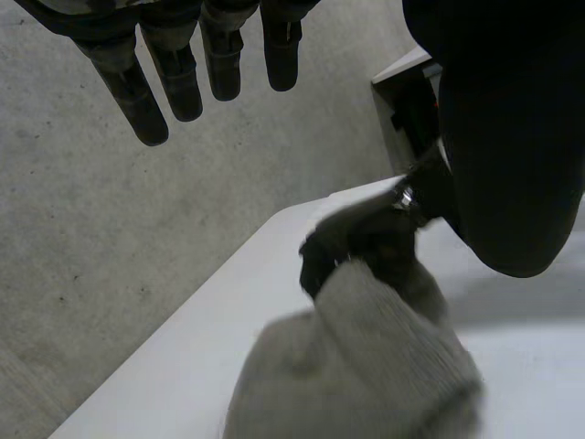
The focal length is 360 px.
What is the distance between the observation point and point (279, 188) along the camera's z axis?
1.030 meters

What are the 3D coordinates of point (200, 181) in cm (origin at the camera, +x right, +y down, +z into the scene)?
(-21.2, -9.4, 82.2)

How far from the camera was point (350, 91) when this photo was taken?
1.486m

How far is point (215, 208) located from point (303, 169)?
1.275 feet

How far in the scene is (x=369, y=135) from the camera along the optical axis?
1.560m

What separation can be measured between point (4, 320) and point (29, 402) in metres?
0.125

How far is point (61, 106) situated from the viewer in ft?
2.023

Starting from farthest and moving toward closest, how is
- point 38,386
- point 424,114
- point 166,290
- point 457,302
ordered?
point 424,114 > point 166,290 > point 38,386 > point 457,302

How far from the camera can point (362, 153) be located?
1.475 m

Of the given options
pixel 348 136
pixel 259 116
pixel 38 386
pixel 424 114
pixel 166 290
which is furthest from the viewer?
pixel 424 114

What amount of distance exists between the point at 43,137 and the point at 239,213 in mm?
432

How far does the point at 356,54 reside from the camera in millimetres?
1601

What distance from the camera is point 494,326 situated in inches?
12.84

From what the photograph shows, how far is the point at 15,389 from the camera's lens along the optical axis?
0.506m

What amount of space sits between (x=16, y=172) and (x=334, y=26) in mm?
1318

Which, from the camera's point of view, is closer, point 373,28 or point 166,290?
point 166,290

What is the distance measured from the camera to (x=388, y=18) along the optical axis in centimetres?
203.5

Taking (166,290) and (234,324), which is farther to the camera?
(166,290)

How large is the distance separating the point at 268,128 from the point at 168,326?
61.7cm

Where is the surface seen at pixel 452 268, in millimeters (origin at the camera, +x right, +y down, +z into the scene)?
(189, 55, 425)

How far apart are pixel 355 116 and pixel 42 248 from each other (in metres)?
1.222

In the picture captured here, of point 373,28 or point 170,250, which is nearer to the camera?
point 170,250

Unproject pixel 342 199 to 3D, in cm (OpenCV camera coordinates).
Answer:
(11.1, -5.2, 81.8)
